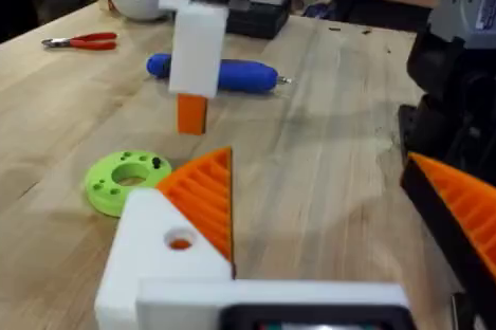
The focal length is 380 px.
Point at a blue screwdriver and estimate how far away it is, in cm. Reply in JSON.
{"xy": [248, 76], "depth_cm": 57.7}
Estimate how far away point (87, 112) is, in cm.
53.1
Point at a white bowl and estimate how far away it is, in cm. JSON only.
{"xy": [135, 2], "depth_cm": 79.7}
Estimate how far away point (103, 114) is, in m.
0.528
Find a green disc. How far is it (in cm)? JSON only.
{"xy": [132, 169], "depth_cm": 41.6}
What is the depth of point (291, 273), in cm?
33.5
